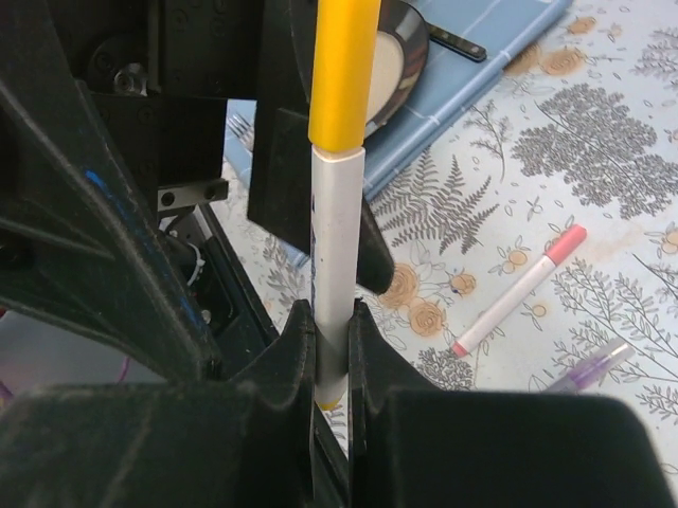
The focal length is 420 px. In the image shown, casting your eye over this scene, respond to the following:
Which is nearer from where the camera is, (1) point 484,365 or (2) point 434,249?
(1) point 484,365

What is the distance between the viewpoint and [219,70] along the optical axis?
0.150 metres

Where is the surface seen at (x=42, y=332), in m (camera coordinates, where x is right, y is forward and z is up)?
(-0.457, 0.635, -0.115)

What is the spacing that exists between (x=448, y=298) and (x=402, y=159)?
143mm

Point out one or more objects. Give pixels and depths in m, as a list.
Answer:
- purple pen (593, 369): 0.249 m
- pale pen (336, 233): 0.101 m
- white-pink pen (519, 291): 0.292 m

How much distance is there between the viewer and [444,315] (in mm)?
319

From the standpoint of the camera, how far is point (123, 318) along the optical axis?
0.315 ft

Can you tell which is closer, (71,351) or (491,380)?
(491,380)

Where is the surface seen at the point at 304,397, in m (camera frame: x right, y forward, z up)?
(-0.006, 0.070, -0.023)

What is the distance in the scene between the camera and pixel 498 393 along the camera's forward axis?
3.5 cm

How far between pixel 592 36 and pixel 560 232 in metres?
0.183

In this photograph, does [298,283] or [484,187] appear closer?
[484,187]

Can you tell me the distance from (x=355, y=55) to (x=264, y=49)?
0.088 m

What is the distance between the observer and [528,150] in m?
0.337

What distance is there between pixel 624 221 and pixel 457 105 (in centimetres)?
17.3

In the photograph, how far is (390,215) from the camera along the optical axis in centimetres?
38.2

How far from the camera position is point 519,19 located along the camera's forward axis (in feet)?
1.270

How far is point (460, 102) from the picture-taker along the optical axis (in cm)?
37.6
